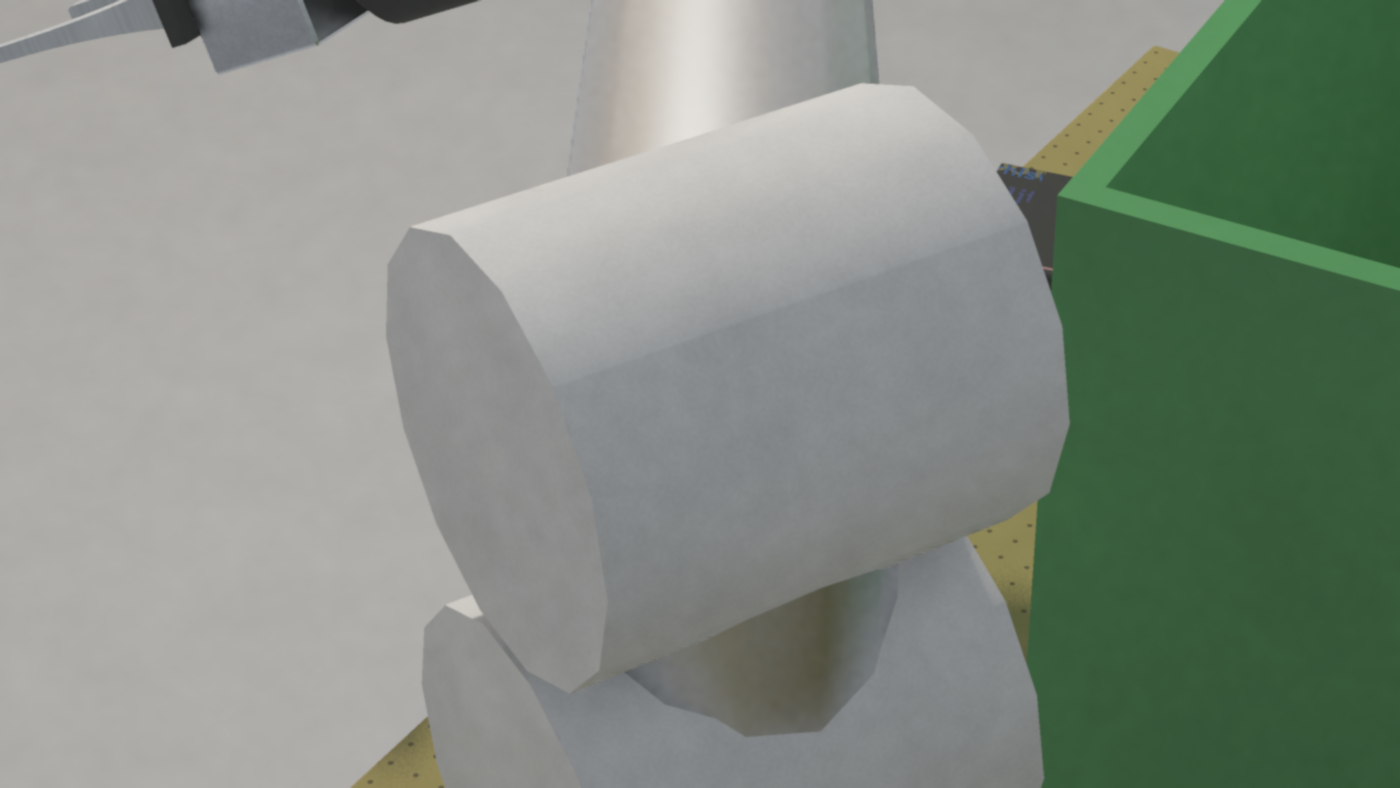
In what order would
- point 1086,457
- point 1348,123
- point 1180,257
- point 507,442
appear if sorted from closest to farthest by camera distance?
1. point 507,442
2. point 1180,257
3. point 1086,457
4. point 1348,123

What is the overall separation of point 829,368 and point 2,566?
170.3 cm

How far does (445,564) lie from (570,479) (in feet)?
5.351

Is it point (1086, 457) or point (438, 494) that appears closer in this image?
point (438, 494)

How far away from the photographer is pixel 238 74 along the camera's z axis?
8.758 ft

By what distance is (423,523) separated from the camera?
7.020ft

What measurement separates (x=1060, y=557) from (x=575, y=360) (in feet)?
0.876

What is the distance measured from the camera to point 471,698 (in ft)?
1.875

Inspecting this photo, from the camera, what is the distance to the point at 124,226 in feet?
8.098

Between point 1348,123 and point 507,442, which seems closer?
point 507,442

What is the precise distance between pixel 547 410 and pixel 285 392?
5.960 ft

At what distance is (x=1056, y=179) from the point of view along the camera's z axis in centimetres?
101.8

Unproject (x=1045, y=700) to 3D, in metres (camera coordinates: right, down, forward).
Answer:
(0.089, 0.079, 0.748)

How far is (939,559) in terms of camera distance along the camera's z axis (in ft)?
1.861

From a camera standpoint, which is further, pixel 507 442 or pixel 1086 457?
pixel 1086 457

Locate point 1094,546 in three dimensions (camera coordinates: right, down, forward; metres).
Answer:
(0.097, 0.037, 0.711)

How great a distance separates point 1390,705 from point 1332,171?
209mm

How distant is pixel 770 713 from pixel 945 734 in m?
0.039

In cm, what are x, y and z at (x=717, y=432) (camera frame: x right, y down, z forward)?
(0.3, 0.6, 48.6)

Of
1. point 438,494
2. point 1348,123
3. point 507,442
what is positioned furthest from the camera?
point 1348,123

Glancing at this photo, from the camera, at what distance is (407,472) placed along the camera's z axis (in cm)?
218.9

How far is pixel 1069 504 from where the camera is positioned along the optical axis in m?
0.707

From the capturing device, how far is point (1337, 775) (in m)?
0.711
